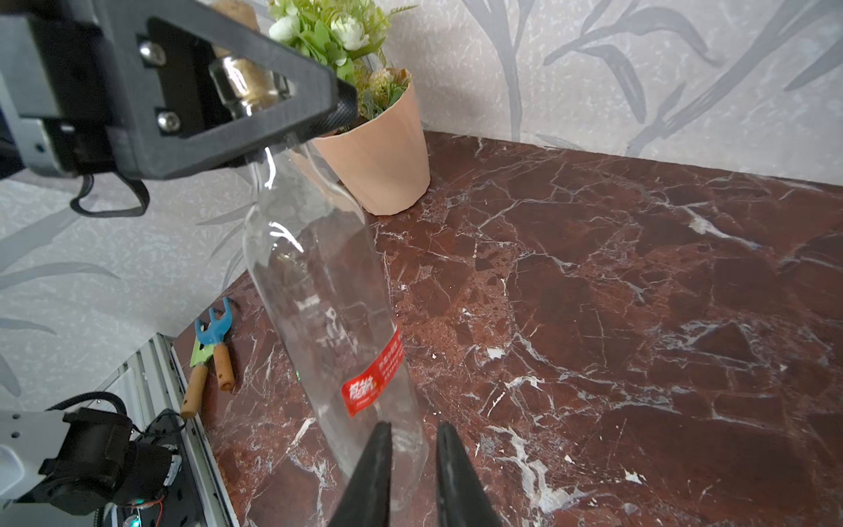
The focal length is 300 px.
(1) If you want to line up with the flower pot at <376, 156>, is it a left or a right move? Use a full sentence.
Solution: To reach the flower pot at <376, 156>, the hand has to go left.
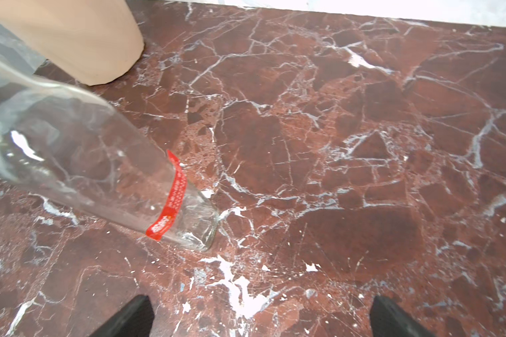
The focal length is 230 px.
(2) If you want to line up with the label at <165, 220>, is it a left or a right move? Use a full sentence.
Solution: To reach the label at <165, 220>, the hand has to go left.
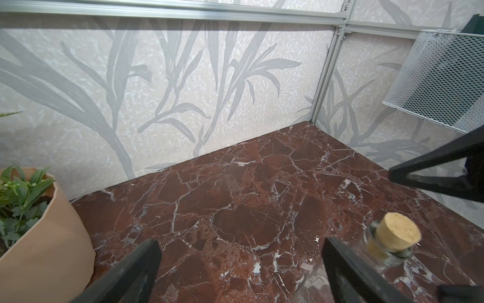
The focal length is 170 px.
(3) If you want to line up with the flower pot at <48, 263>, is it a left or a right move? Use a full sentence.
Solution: To reach the flower pot at <48, 263>, the hand has to go left.
